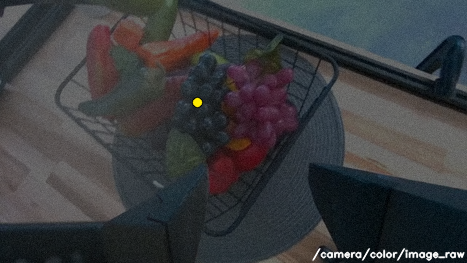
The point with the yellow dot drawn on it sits 16.3 centimeters from the gripper's fingertips.
